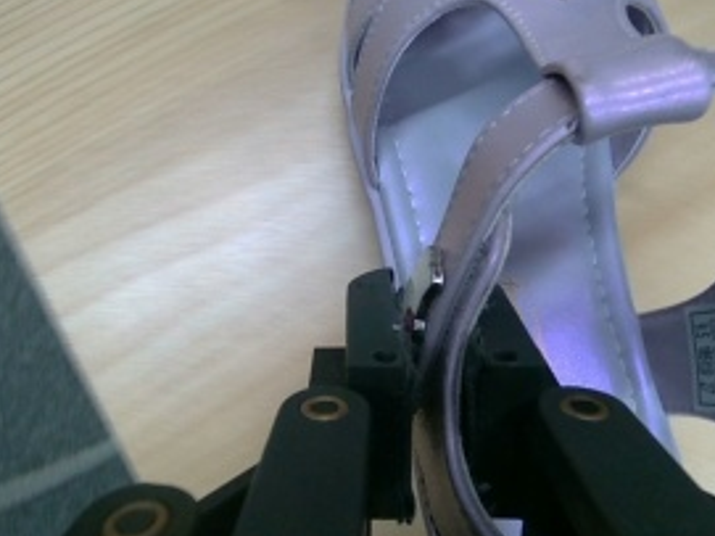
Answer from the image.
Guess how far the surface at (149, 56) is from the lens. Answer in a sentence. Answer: The camera is 6.7 inches from the surface at (149, 56).
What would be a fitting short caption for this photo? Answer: Robot gripper holding a sandal strap
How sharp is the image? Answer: It is somewhat soft and low in resolution, with fine details slightly blurred.
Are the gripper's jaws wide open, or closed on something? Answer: Closed on a strap
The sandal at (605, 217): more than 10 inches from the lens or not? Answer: no
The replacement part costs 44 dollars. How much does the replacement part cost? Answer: The replacement part costs 44 dollars.
